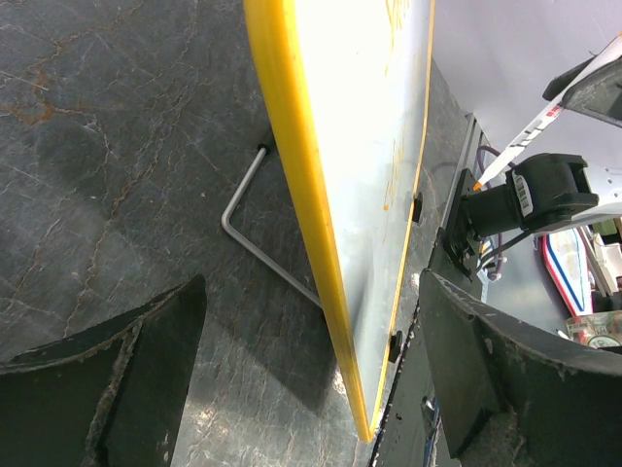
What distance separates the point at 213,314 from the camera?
0.218 m

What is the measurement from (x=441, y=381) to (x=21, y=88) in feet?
0.724

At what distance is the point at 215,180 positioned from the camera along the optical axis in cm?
24.5

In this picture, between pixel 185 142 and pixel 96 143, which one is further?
pixel 185 142

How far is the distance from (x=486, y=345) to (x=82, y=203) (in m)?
0.184

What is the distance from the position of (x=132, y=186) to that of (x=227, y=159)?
0.232ft

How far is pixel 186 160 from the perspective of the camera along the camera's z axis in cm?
23.4

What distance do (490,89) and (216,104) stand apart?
0.629 metres

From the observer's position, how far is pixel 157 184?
215 millimetres

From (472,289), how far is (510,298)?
0.494 feet

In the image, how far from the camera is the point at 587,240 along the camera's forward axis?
1230 mm

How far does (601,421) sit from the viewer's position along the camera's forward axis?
55mm

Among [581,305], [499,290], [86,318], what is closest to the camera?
[86,318]

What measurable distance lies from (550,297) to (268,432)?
0.755m

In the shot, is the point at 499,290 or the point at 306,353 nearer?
the point at 306,353

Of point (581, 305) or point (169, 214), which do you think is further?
point (581, 305)

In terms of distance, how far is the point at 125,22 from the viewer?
22.9cm

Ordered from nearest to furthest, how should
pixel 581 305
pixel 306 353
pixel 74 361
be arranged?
pixel 74 361, pixel 306 353, pixel 581 305

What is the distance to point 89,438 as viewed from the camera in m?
0.072

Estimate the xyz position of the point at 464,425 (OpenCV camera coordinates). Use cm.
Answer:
(3.9, 5.1, 10.1)

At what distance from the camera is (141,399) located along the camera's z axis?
0.091 metres

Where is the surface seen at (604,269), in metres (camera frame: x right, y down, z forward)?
(0.962, 0.119, 1.264)

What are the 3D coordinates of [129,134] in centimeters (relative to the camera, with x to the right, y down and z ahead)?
(-10.4, -5.5, 21.1)
